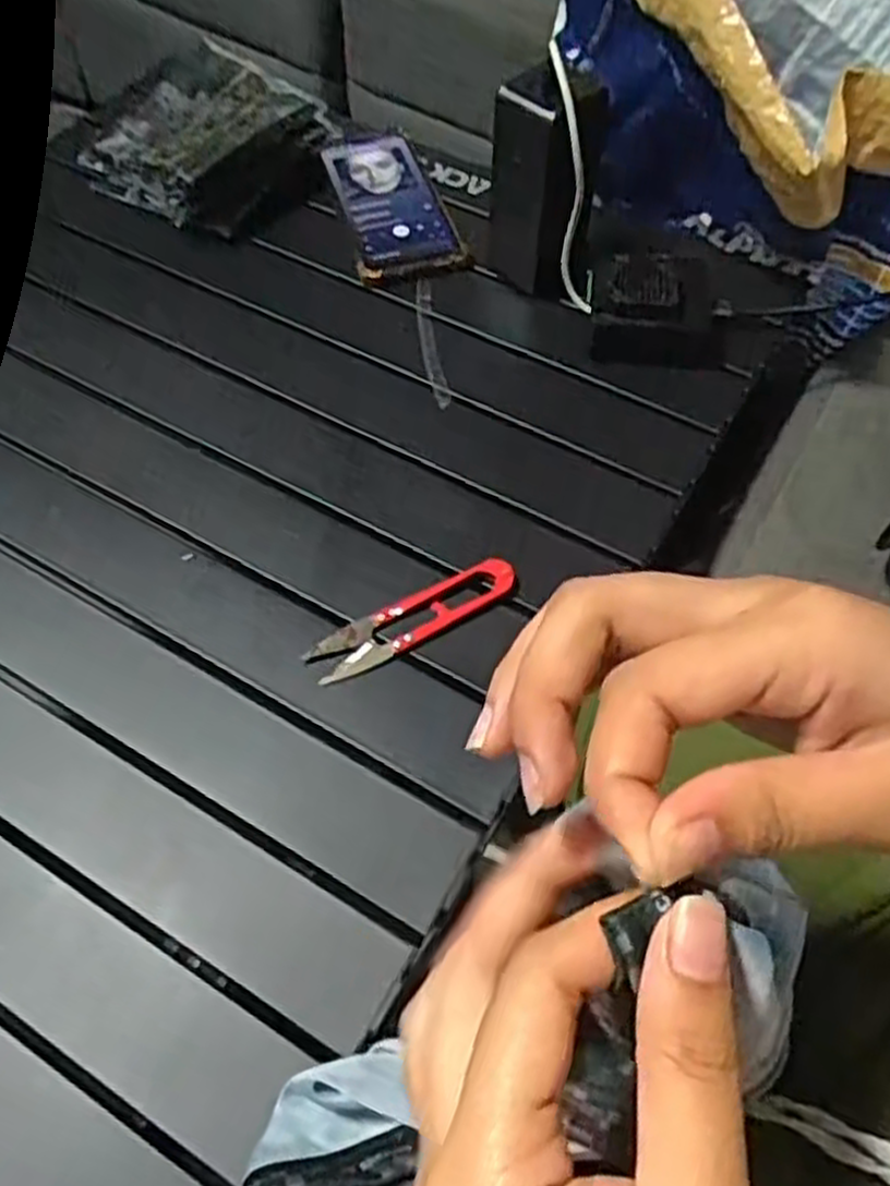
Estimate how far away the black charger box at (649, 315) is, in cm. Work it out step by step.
Edges: (591, 333), (724, 334)
True size ~ 8.8 cm
Size in the image = sqrt((724 - 591)**2 + (334 - 333)**2) = 133 px
Focal length ~ 870 px
Distance = focal length * true size / size in the image = 870 * 8.8 / 133 = 57.6 cm
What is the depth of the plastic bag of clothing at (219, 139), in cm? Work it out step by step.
Edges: (127, 86), (295, 183)
True size ~ 14.7 cm
Size in the image = sqrt((295 - 127)**2 + (183 - 86)**2) = 194 px
Distance = focal length * true size / size in the image = 870 * 14.7 / 194 = 65.9 cm
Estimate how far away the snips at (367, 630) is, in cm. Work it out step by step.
Edges: (307, 663), (508, 562)
True size ~ 12.2 cm
Size in the image = sqrt((508 - 307)**2 + (663 - 562)**2) = 225 px
Distance = focal length * true size / size in the image = 870 * 12.2 / 225 = 47.2 cm
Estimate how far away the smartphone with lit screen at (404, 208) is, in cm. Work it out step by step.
Edges: (375, 136), (419, 276)
True size ~ 11.1 cm
Size in the image = sqrt((419 - 375)**2 + (276 - 136)**2) = 147 px
Distance = focal length * true size / size in the image = 870 * 11.1 / 147 = 65.7 cm
